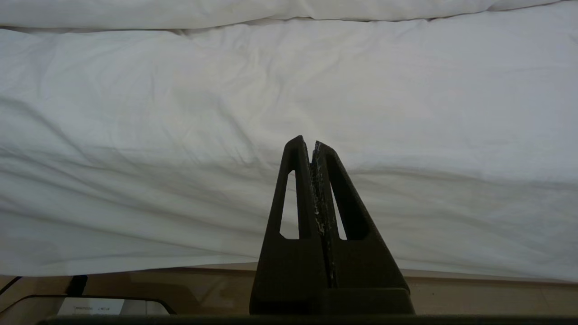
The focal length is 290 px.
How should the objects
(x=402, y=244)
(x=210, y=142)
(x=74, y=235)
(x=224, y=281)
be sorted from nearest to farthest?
(x=210, y=142) → (x=402, y=244) → (x=74, y=235) → (x=224, y=281)

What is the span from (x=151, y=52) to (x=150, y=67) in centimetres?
3.1

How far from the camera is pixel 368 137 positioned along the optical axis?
314 millimetres

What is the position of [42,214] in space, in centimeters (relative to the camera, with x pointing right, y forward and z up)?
(-32.8, 38.5, -6.7)

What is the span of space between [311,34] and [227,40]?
114 mm

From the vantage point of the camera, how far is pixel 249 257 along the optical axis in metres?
0.443

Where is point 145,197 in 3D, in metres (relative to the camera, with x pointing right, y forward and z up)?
(-0.172, 0.345, -0.040)

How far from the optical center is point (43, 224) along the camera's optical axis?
16.24 inches

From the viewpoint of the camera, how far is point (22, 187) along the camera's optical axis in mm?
353

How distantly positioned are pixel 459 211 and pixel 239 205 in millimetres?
266

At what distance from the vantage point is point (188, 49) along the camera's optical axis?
36.7 cm

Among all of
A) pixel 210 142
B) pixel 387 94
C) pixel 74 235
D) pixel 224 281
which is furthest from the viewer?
pixel 224 281

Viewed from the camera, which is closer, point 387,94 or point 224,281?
point 387,94

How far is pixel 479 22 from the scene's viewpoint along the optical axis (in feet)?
1.421

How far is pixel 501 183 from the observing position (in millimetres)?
326

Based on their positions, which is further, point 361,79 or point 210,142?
point 361,79

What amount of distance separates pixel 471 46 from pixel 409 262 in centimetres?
31.1

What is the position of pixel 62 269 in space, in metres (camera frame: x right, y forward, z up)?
(-0.356, 0.455, -0.165)

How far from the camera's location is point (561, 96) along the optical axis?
1.165 ft

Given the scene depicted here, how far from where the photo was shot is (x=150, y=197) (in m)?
0.347

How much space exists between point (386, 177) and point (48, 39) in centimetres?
45.3

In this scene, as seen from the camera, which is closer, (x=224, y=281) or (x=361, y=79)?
(x=361, y=79)

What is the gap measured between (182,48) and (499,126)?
38.9cm
